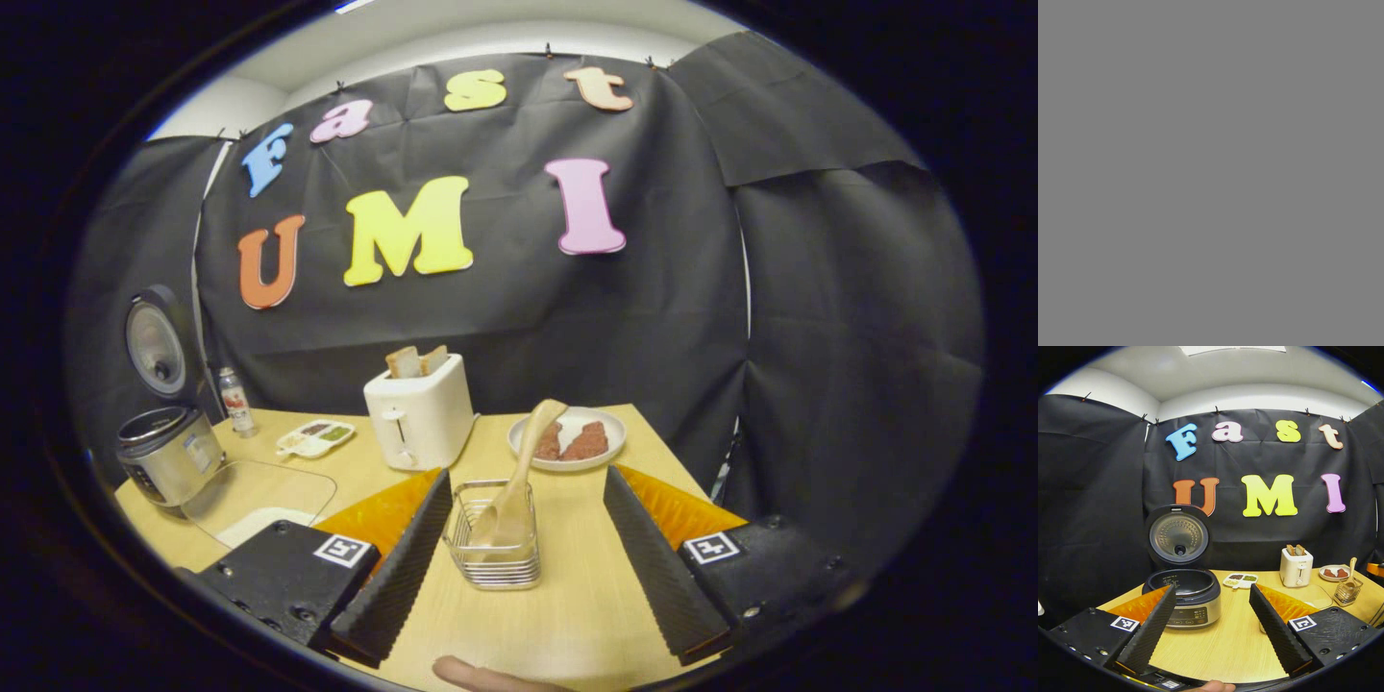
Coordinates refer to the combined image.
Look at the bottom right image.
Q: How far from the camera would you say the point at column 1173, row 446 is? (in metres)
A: 1.089 metres
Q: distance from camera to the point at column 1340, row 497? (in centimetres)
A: 76.5 centimetres
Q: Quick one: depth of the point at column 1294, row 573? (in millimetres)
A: 533 millimetres
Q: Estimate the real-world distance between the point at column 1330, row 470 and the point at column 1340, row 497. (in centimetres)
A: 23.2 centimetres
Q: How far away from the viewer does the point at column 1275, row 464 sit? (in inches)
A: 35.9 inches
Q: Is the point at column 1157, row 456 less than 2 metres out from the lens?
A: Yes
